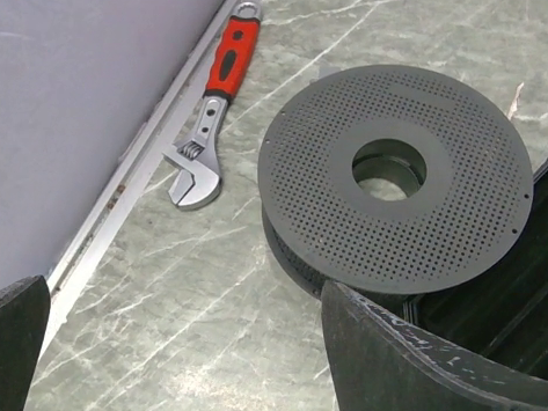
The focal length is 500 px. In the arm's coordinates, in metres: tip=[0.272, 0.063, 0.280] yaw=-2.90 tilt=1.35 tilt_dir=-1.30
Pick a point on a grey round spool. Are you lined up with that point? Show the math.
Grey round spool: pixel (394, 117)
Spot straight below the gripper: (236, 407)
Gap right in the image ≈ 0.134 m
Gap up in the image ≈ 0.208 m
Image right, in the arm's axes = (cos(yaw), sin(yaw)) = (cos(-2.90), sin(-2.90)) = (-0.971, -0.239)
Image up, in the arm's axes = (-sin(yaw), cos(yaw)) = (0.239, -0.971)
Move = gap right · image right + gap up · image up = 0.134 · (-0.971, -0.239) + 0.208 · (0.239, -0.971) = (-0.080, -0.234) m
New position = tip + move = (0.272, 0.063) + (-0.080, -0.234) = (0.192, -0.171) m
Length of the move = √((-0.080)² + (-0.234)²) = 0.247 m
Lined up (within 0.02 m)? 0.247 ≥ 0.02, so no
